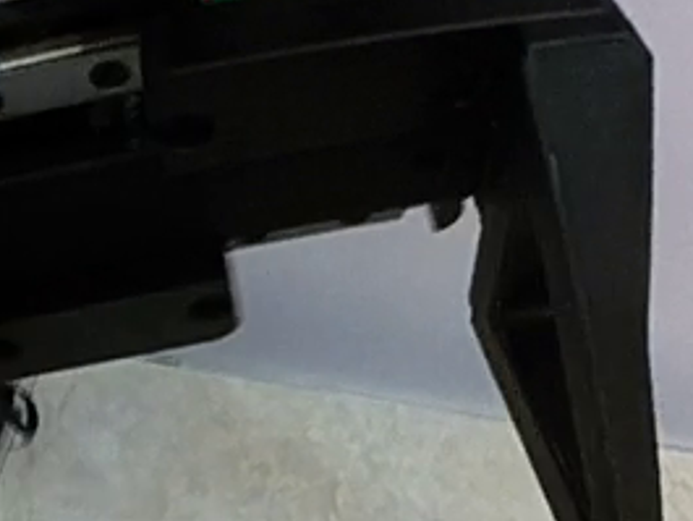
**whats closer to the camera the spot at pixel [268, 22] or the spot at pixel [113, 234]
Tell me briefly.**
Should be the spot at pixel [268, 22].

**What distance separates the spot at pixel [213, 163] from the camera? Answer in a sentence.**
It's roughly 12.9 centimetres from the lens.

**What's the camera depth reading for the spot at pixel [118, 467]? Tell me briefly.**
Approximately 56.1 centimetres.

**Range to the spot at pixel [220, 119]? Answer in a sentence.**
I'd estimate 12.1 centimetres.

**What's the depth of the spot at pixel [228, 459] in this frame? Answer in a sentence.**
It's 59.0 centimetres away.

**Estimate how far the spot at pixel [268, 22] lies from the spot at pixel [113, 234] in the physical scene. Tell me briefly.**
About 4.7 centimetres.

**The spot at pixel [435, 412] is less than 100 centimetres from camera, true?**
Yes.

**What distance separates the spot at pixel [435, 412] from the spot at pixel [220, 119]? Tell me briefly.**
About 57.2 centimetres, straight-line.

